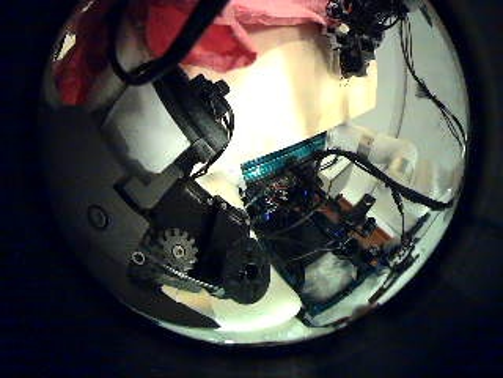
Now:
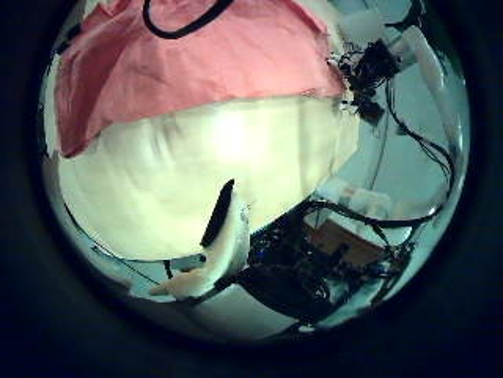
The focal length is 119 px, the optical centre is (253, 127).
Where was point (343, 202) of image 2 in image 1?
[362, 149]
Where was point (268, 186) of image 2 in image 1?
[272, 87]
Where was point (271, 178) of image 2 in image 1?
[276, 77]
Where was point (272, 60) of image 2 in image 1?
out of view
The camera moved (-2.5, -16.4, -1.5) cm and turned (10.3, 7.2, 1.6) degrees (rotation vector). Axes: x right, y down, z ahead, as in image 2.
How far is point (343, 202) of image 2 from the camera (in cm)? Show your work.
In image 1: (362, 149)
Lens distortion: too large to triangulate
Depth by eye ≈ 31.7 cm
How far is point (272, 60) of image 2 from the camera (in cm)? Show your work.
In image 1: out of view, so can't triangulate
Depth by eye ≈ 18.8 cm
